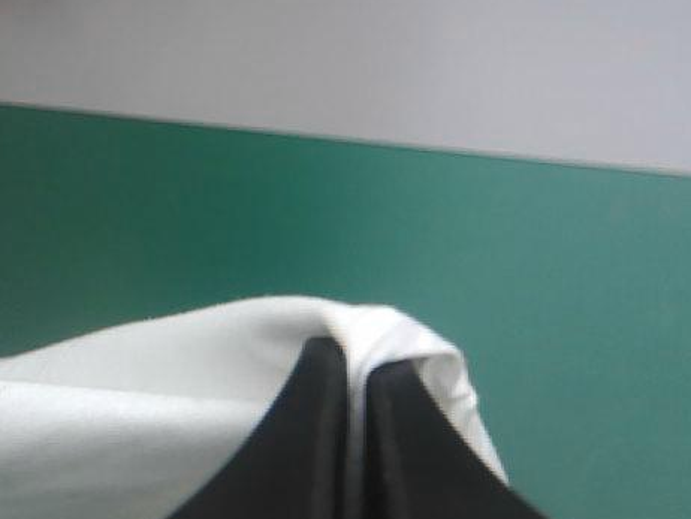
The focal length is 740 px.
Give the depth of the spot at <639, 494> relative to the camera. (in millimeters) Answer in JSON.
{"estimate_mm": 500}
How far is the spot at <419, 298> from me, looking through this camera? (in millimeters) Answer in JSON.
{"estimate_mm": 592}
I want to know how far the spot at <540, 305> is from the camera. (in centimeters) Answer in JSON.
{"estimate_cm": 58.1}
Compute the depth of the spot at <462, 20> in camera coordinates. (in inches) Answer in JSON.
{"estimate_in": 73.1}
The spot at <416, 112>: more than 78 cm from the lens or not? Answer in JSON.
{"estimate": true}
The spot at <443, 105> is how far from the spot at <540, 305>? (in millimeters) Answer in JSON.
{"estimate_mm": 1187}
